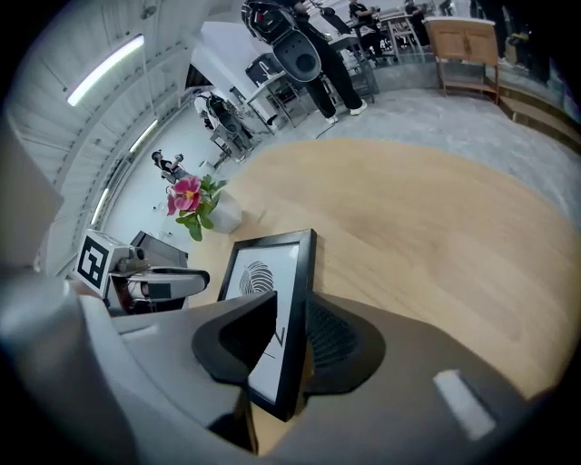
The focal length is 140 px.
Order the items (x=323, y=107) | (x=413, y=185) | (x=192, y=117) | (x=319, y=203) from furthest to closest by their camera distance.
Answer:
(x=192, y=117), (x=323, y=107), (x=319, y=203), (x=413, y=185)

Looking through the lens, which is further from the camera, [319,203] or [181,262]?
[181,262]

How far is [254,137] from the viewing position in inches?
102.51

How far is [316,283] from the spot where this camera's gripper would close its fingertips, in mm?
52

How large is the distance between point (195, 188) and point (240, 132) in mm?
3022

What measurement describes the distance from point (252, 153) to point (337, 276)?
2.824 metres

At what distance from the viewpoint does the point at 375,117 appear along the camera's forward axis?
0.932m

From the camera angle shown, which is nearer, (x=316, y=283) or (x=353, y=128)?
(x=316, y=283)

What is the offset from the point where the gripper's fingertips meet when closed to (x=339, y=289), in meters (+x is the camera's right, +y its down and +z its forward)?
(0.058, 0.009, 0.020)

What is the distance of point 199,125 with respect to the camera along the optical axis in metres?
3.914

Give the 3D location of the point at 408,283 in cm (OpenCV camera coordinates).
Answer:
(10.4, 4.9, 9.3)

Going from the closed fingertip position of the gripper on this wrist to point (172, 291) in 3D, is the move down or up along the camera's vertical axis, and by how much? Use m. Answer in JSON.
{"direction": "down", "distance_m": 0.024}

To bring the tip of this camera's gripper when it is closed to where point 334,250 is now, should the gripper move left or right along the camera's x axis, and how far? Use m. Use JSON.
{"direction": "right", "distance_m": 0.058}

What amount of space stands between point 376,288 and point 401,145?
20.5 cm

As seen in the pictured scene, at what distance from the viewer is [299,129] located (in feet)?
5.732

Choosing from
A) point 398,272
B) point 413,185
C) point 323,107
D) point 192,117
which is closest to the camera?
point 398,272

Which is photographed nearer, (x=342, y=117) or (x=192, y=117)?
(x=342, y=117)

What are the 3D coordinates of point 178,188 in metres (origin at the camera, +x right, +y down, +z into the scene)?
(-0.195, -0.069, 0.197)

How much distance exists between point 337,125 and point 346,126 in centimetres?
14.8

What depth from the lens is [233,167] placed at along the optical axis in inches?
110.88

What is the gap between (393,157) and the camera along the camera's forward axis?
6.10 inches

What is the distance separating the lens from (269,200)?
27.1 cm

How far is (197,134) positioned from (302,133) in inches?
195.90

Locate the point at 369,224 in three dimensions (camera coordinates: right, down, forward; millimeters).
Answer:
(88, -3, 139)

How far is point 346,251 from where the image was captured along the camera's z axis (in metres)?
0.141

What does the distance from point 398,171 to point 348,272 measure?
5.71 inches

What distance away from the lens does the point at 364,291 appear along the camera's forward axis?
112mm
